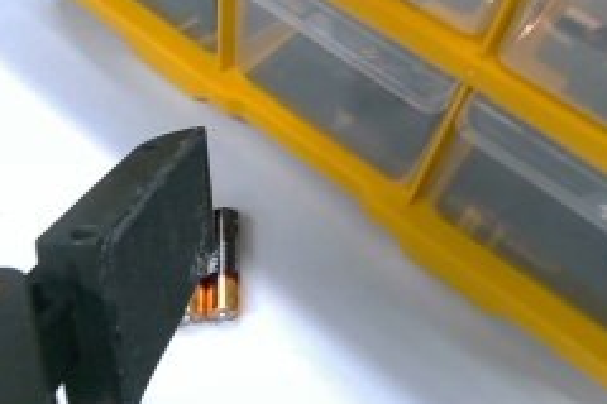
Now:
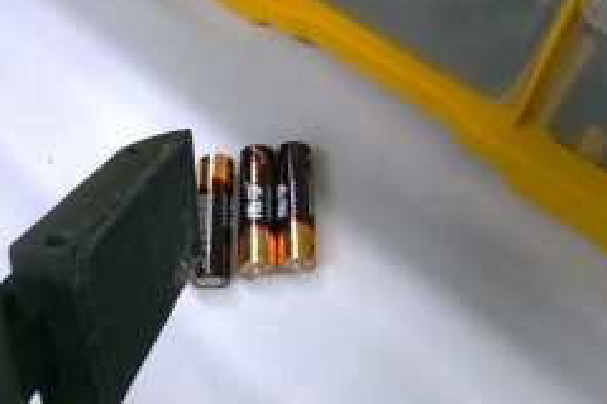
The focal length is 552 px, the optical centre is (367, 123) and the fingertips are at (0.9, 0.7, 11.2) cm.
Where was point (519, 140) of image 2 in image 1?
[412, 215]
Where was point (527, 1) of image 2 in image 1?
[417, 113]
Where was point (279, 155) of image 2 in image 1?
[212, 218]
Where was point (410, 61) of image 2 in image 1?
[327, 144]
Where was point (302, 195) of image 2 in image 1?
[229, 254]
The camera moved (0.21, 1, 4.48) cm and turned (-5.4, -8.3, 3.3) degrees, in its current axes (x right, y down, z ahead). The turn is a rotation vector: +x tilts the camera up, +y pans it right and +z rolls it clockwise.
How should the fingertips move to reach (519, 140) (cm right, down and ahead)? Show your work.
Match in image 1: (412, 215)
Lens distortion: small
With the camera's turn undone = (412, 215) rotated by (5.4, 8.3, -3.3) degrees = (497, 159)
Shift in x = 497 - 519 = -22 px
Pixels from centre = 497 - 367 = 130 px
Depth = (focal length * move right - pixels from centre * move ahead) / shift = (552 * 0.21 - 130 * 4.48) / (-22) = (115.92 - 582.4) / (-22) = -466.48 / (-22) = 21.2 cm
Right of the camera = (x - centre x) * depth / focal length = (519 - 367) * 21.2 / 552 = 5.8 cm
Down from the camera = (y - centre y) * depth / focal length = (140 - 123) * 21.2 / 552 = 0.7 cm
Offset = (right, down, depth) - fingertips = (5.8, 0.7, 21.2) - (0.9, 0.7, 11.2) = (4.9, 0.0, 10.0) cm
If I closed now, would that point be between the fingertips? no
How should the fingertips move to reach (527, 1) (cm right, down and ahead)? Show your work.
Match in image 1: (417, 113)
Lens distortion: small
With the camera's turn undone = (417, 113) rotated by (5.4, 8.3, -3.3) degrees = (498, 54)
Shift in y = 54 - 1 = 53 px
Pixels from centre = 54 - 123 = -69 px
Depth = (focal length * move down - pixels from centre * move ahead) / shift = (552 * 1 - (-69) * 4.48) / 53 = (552 - (-309.12)) / 53 = 861.12 / 53 = 16.2 cm
Right of the camera = (x - centre x) * depth / focal length = (527 - 367) * 16.2 / 552 = 4.7 cm
Down from the camera = (y - centre y) * depth / focal length = (1 - 123) * 16.2 / 552 = -3.6 cm
Offset = (right, down, depth) - fingertips = (4.7, -3.6, 16.2) - (0.9, 0.7, 11.2) = (3.8, -4.3, 5.0) cm
If I closed now, would that point be between the fingertips? no
